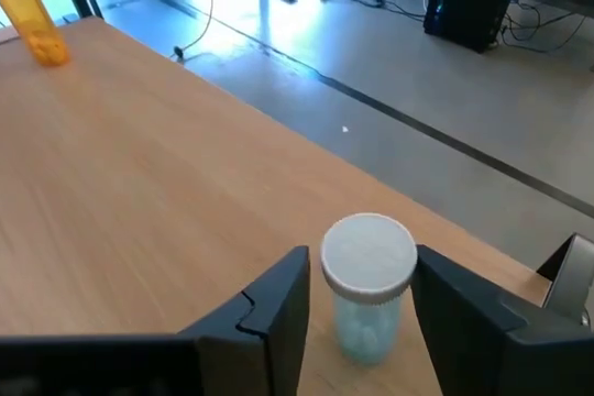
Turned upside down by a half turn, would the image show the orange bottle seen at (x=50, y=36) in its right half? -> yes
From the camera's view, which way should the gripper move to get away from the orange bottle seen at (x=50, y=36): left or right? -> right
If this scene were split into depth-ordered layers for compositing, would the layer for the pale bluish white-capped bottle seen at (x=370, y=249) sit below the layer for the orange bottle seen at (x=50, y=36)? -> no
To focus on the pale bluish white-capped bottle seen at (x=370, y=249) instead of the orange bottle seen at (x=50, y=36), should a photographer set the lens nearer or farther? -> nearer
